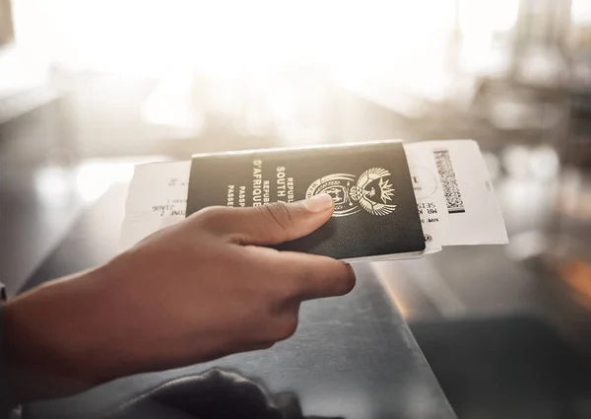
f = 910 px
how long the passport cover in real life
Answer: About 12.3 cm
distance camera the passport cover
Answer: About 49.2 cm
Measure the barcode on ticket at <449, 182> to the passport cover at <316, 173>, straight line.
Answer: About 7.3 cm
